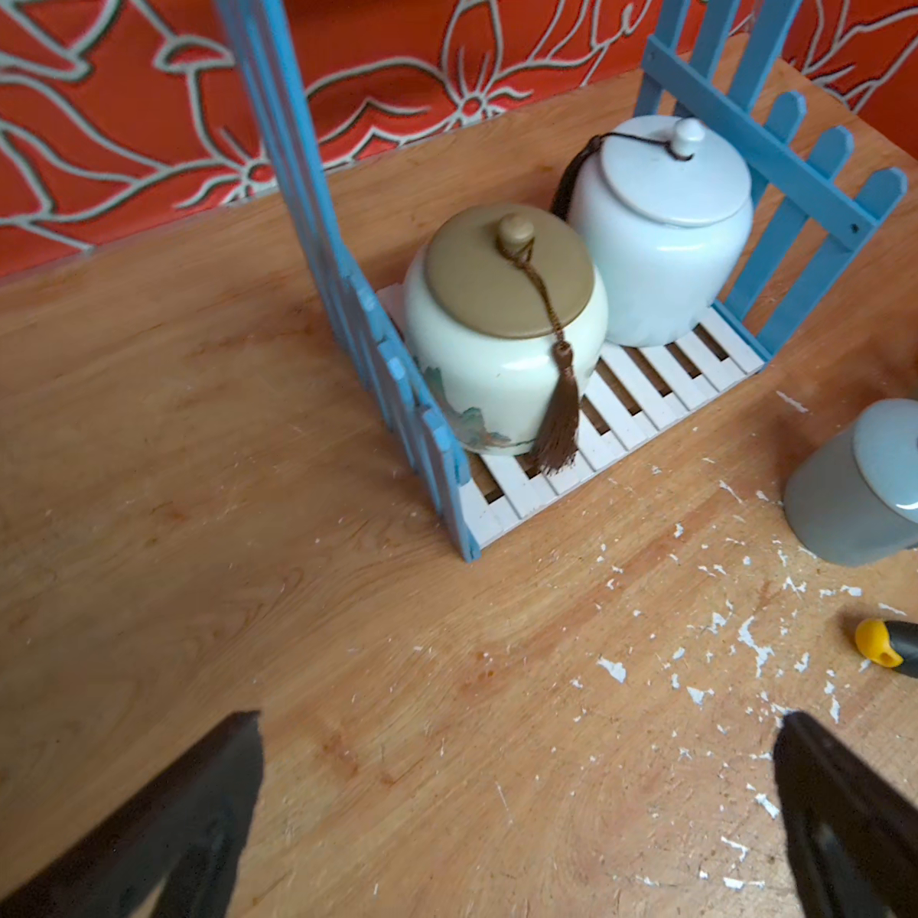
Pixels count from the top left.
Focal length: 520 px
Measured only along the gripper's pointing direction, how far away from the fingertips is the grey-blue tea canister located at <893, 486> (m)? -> 0.190 meters
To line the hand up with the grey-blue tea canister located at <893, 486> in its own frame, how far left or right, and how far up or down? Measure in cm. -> right 21.8 centimeters; down 6.5 centimeters
